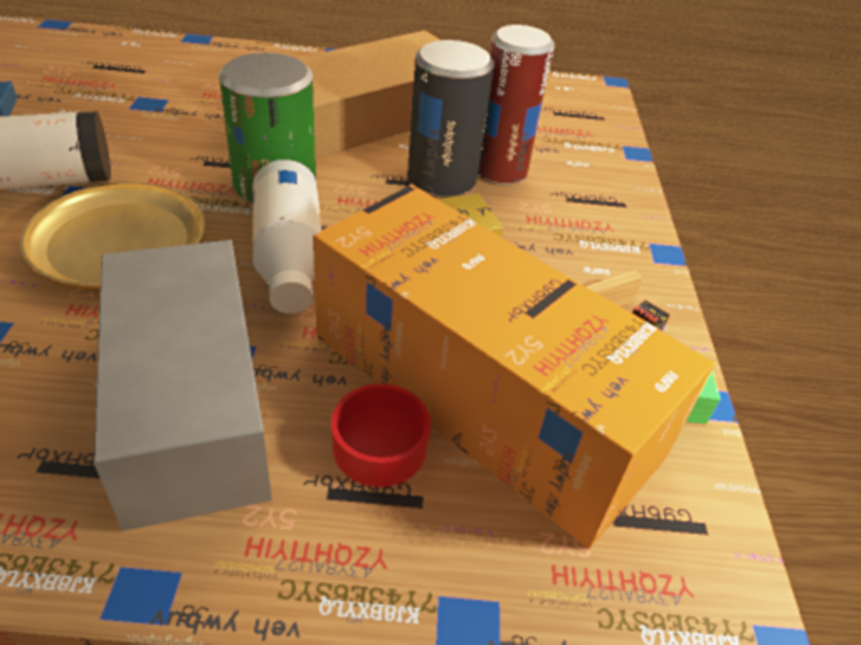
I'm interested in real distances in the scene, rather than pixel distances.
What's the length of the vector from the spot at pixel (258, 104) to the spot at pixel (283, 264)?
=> 13.9 centimetres
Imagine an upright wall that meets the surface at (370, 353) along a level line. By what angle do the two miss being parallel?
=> 0°
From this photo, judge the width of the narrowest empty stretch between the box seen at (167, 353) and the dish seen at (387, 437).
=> 4.0 centimetres
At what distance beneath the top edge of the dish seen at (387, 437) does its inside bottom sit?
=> 1.9 centimetres
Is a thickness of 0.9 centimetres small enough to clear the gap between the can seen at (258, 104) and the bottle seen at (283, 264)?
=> no
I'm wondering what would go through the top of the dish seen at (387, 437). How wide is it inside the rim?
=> 5.3 centimetres
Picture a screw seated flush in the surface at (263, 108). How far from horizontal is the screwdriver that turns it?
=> 0°
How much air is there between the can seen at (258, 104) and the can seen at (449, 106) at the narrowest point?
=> 8.5 centimetres
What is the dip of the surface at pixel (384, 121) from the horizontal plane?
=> 90°
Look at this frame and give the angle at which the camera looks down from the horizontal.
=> 43°
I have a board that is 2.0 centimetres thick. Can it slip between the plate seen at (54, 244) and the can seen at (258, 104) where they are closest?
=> yes
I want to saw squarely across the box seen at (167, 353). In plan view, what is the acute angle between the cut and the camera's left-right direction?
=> 21°
